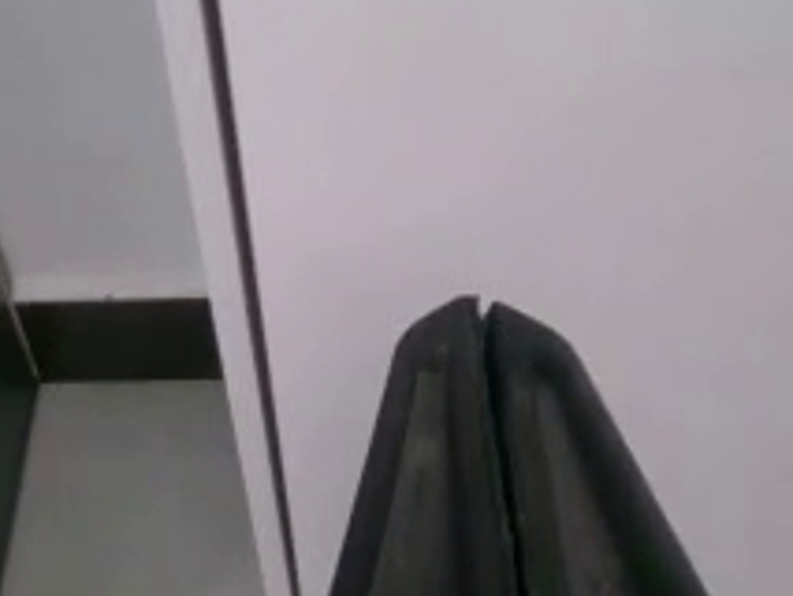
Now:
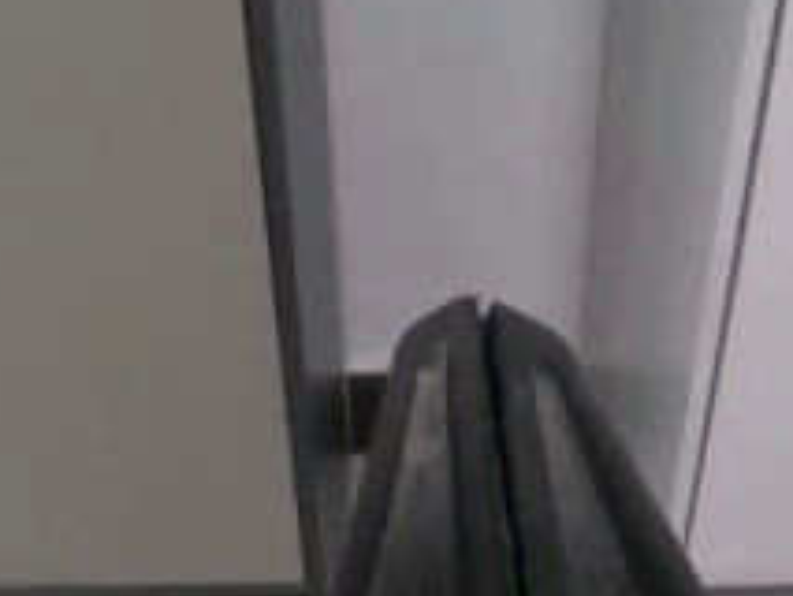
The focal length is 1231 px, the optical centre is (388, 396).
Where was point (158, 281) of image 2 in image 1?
out of view
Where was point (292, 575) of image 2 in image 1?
out of view
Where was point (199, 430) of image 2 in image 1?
out of view
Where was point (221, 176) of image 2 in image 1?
out of view
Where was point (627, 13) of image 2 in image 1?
out of view
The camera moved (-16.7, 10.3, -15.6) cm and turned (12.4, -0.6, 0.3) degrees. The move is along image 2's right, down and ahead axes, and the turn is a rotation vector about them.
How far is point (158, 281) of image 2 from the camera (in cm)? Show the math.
In image 1: out of view, so can't triangulate
Depth by eye: about 45.7 cm
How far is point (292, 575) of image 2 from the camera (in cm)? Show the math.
In image 1: out of view, so can't triangulate
Depth by eye: about 56.4 cm
